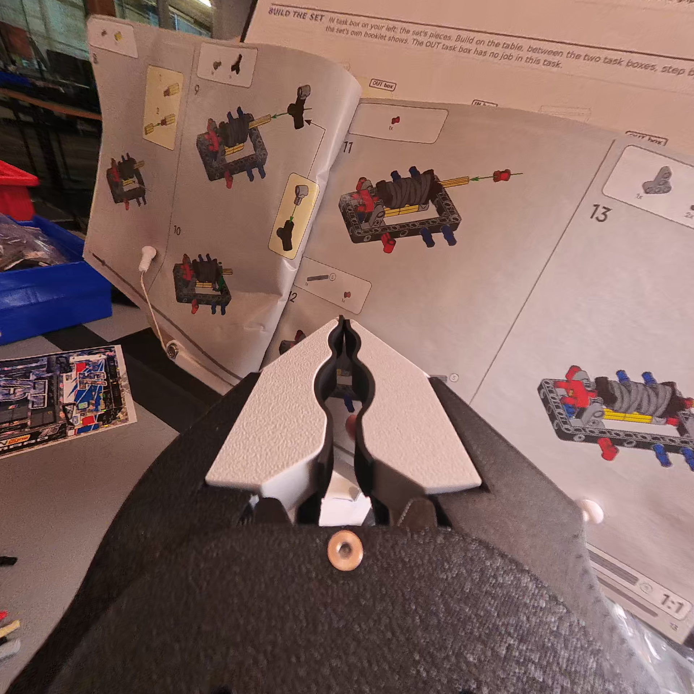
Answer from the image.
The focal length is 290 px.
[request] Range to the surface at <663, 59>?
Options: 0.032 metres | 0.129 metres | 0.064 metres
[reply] 0.129 metres
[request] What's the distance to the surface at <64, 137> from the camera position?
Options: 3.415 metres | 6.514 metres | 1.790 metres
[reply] 3.415 metres
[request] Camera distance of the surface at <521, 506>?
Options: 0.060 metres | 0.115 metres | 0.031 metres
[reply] 0.060 metres
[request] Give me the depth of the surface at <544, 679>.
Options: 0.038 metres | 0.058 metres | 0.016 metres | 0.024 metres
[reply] 0.038 metres
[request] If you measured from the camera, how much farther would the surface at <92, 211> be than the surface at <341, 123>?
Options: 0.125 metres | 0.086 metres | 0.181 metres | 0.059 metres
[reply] 0.125 metres
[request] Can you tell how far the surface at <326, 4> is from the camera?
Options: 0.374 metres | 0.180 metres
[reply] 0.180 metres
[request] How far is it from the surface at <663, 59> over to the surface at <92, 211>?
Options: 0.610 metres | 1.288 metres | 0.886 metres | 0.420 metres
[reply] 0.420 metres
